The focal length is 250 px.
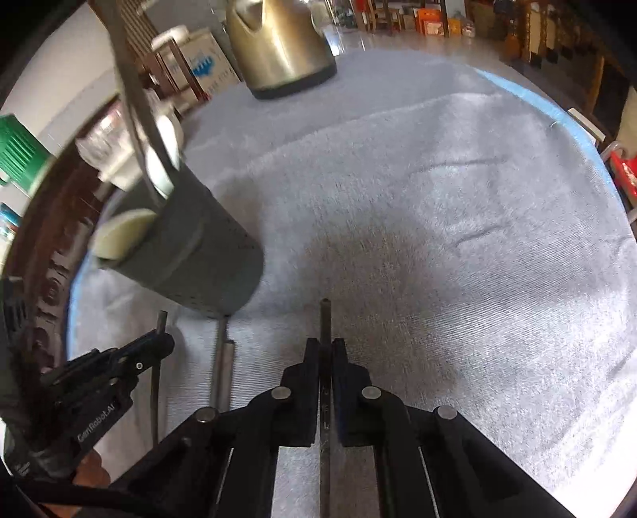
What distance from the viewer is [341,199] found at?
0.185 m

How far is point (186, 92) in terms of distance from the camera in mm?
933

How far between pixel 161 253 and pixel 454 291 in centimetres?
16.4

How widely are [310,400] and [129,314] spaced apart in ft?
0.832

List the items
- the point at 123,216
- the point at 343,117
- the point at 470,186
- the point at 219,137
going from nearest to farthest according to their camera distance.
the point at 123,216 → the point at 470,186 → the point at 343,117 → the point at 219,137

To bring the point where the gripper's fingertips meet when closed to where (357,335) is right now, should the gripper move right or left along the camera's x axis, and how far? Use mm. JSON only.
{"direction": "right", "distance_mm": 20}

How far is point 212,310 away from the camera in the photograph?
0.506 ft

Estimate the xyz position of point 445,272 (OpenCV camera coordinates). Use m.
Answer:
(0.078, -0.005, 0.141)

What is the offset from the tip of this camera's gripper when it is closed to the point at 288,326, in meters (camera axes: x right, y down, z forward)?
(-0.024, -0.007, 0.027)

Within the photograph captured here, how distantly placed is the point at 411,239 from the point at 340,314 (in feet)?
0.228

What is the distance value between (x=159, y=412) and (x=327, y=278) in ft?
0.628

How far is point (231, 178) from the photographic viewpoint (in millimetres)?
239

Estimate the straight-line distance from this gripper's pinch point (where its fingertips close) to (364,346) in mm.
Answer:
26

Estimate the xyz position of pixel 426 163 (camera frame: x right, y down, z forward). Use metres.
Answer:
(0.088, -0.099, 0.176)

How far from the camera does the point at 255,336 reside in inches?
6.31

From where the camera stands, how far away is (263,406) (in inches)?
2.71

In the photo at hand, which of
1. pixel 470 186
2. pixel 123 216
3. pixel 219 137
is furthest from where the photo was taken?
pixel 219 137

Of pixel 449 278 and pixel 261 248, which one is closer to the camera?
pixel 449 278

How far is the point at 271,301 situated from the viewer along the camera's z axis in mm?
167

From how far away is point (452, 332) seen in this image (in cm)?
12.7

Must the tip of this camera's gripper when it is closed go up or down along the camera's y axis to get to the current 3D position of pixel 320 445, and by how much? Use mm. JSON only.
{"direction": "down", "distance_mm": 60}

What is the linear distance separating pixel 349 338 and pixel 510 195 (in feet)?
0.560

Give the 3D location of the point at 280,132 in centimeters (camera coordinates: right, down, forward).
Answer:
(-5.1, -17.7, 25.1)

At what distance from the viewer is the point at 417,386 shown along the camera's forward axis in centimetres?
12.2

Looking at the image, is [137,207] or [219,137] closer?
[137,207]

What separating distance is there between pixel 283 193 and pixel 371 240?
0.093 metres

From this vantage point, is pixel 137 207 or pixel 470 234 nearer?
pixel 137 207
